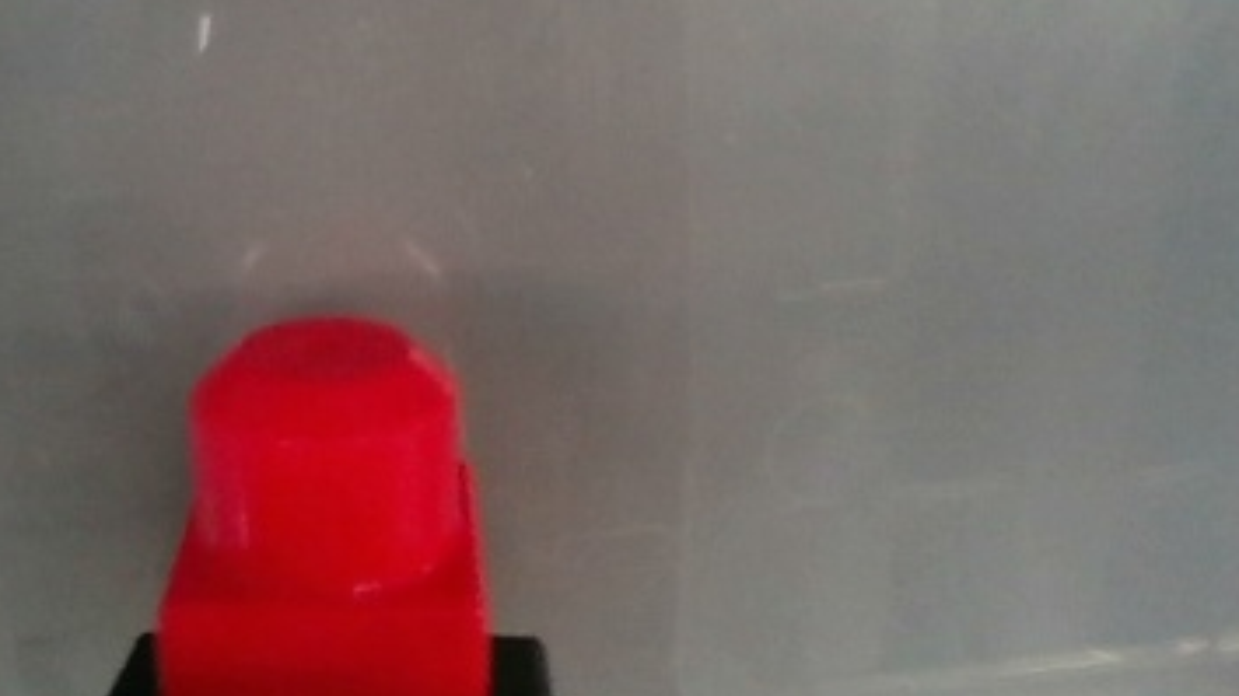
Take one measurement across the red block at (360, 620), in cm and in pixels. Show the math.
True span ≈ 3.0 cm
Endpoints: (162, 620), (484, 620)
Span in the image = 484 − 162 = 322 px
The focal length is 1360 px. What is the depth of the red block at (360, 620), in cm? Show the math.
Distance from the camera = focal length × true span ÷ span in the image = 1360 × 3.0 ÷ 322 = 12.7 cm
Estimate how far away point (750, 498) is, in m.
0.163
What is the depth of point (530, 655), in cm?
15.3
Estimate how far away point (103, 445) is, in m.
0.159
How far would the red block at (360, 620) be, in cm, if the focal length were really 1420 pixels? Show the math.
Distance from the camera = focal length × true span ÷ span in the image = 1420 × 3.0 ÷ 322 = 13.2 cm
